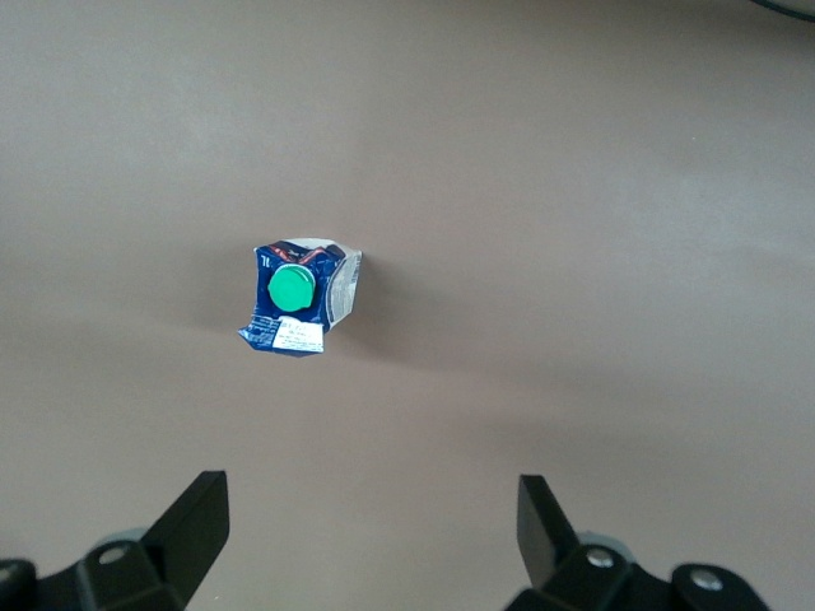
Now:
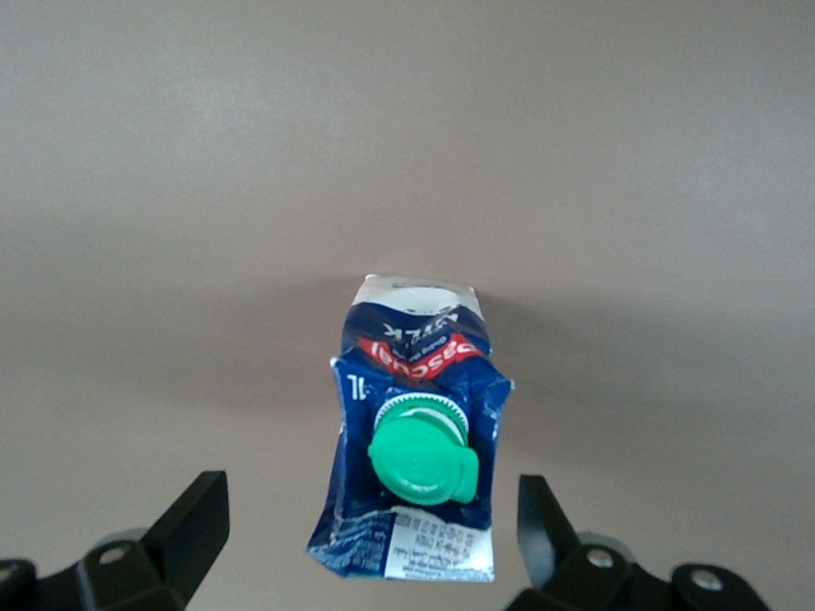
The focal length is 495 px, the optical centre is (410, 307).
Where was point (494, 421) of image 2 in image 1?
[327, 279]
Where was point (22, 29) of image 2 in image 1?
[90, 81]
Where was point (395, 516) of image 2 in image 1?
[280, 323]
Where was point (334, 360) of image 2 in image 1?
[255, 249]
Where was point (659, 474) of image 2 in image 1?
[482, 380]
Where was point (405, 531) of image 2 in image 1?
[284, 328]
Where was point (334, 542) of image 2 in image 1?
[250, 327]
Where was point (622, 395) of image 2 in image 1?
[457, 325]
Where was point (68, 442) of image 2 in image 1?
[90, 347]
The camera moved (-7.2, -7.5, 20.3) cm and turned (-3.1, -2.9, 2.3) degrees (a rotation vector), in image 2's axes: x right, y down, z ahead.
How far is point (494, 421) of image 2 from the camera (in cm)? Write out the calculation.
Same point in image 1: (327, 279)
Lens distortion: small
Without the rotation = (327, 279) rotated by (3.1, 2.9, -2.3) degrees = (351, 255)
Disparity in y = 255 - 421 = -166 px
Pixels from centre = 255 - 307 = -52 px
Depth = (focal length × move down - pixels from centre × move ahead) / disparity = (495 × (-7.5) - (-52) × 20.3) / (-166) = (-3712.5 - (-1055.6)) / (-166) = -2656.9 / (-166) = 16.0 cm
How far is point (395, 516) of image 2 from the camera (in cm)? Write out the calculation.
Same point in image 1: (280, 323)
Lens distortion: small
Without the rotation = (280, 323) rotated by (3.1, 2.9, -2.3) degrees = (307, 301)
Disparity in y = 301 - 516 = -215 px
Pixels from centre = 301 - 307 = -6 px
Depth = (focal length × move down - pixels from centre × move ahead) / disparity = (495 × (-7.5) - (-6) × 20.3) / (-215) = (-3712.5 - (-121.8)) / (-215) = -3590.7 / (-215) = 16.7 cm
